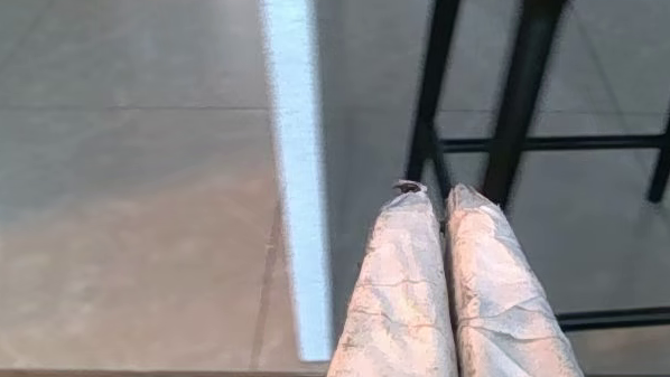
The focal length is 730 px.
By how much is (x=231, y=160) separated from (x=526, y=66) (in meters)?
0.729

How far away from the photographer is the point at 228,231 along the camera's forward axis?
1.125 metres

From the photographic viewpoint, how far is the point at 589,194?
3.863ft

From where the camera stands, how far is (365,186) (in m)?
1.205

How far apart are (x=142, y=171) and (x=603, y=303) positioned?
769mm

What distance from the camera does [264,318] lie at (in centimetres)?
98.1

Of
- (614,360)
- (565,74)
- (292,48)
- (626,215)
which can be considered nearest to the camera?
(292,48)

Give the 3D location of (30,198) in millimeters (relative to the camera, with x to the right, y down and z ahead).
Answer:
(-489, 19, 1198)

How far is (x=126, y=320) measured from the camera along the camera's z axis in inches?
38.84

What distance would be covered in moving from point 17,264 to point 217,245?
0.290m

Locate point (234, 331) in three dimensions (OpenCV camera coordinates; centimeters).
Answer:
(-13.2, 19.2, 96.2)

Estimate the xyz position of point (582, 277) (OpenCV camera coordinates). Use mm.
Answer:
(358, 130, 1025)

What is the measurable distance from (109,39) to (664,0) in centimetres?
128.4

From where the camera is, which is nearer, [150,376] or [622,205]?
[150,376]

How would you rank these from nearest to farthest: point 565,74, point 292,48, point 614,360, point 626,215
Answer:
point 292,48
point 614,360
point 626,215
point 565,74

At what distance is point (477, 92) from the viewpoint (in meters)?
1.432

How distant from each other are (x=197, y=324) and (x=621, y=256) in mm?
625

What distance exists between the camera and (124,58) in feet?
5.120

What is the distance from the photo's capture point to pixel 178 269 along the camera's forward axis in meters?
1.061

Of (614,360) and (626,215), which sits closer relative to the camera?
(614,360)

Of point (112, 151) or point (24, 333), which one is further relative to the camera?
point (112, 151)

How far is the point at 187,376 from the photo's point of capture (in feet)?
2.985

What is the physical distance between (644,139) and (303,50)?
637 mm
